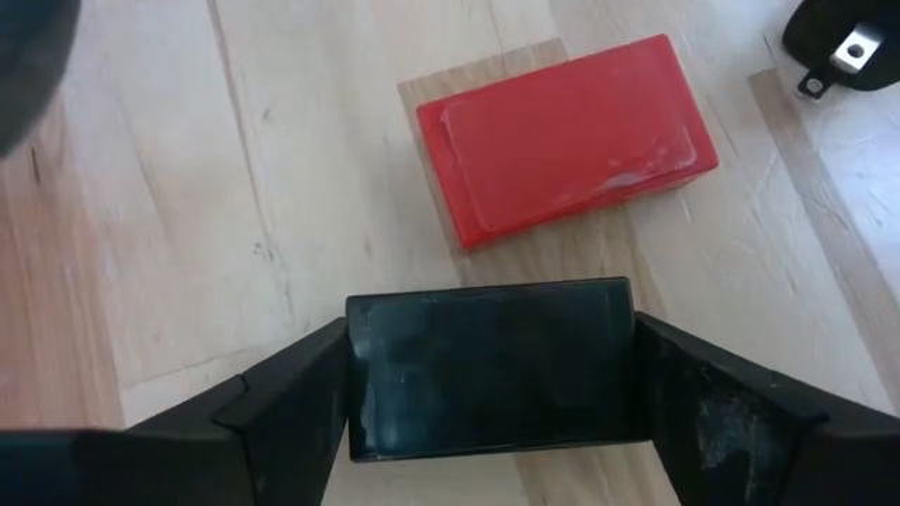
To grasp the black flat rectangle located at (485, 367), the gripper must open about 3cm.
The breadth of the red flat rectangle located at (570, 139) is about 3cm.
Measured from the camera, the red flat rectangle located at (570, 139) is 10cm away.
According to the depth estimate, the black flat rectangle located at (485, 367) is 9cm from the camera.
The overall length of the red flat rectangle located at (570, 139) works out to 6cm.
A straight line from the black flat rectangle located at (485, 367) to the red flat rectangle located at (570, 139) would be 5cm long.
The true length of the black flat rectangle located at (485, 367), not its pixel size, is 6cm.
